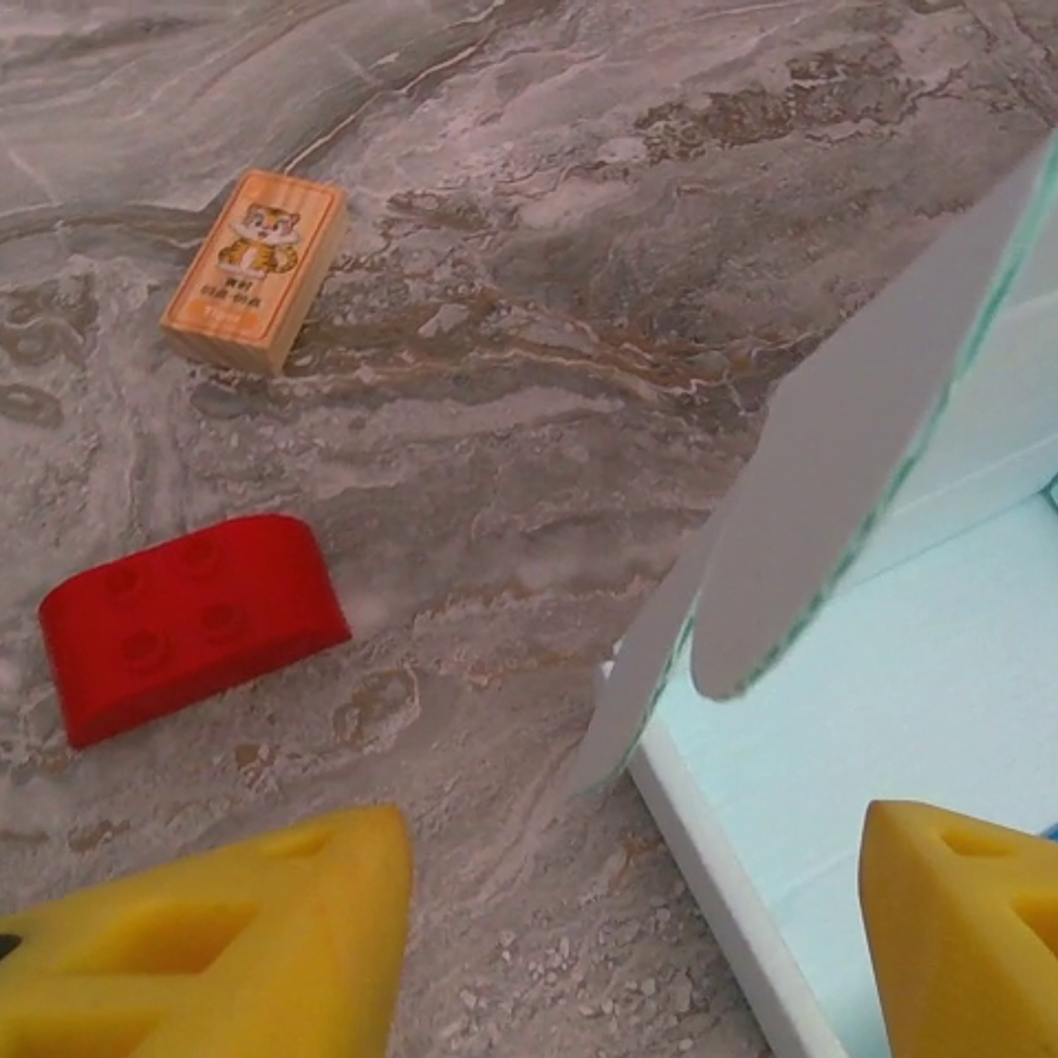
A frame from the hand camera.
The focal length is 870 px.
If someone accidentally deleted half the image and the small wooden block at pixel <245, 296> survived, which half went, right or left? right
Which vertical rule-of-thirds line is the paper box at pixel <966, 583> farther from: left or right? left
